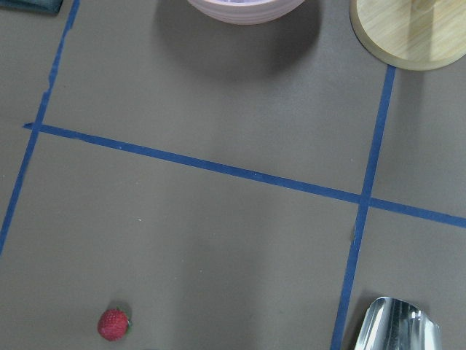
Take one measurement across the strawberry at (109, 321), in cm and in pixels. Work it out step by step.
Physical size ≈ 3.2 cm
Opposite edges: (101, 316), (126, 332)
Apparent size = √((126 − 101)² + (332 − 316)²) = 30 px
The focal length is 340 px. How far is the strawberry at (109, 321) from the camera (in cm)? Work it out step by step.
Depth = focal length × physical size ÷ apparent size = 340 × 3.2 ÷ 30 = 36.3 cm
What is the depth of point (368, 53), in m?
0.390
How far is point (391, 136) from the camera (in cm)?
37.5
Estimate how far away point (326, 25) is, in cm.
39.9
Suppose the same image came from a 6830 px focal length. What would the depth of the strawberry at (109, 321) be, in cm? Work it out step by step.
Depth = focal length × physical size ÷ apparent size = 6830 × 3.2 ÷ 30 = 728.5 cm
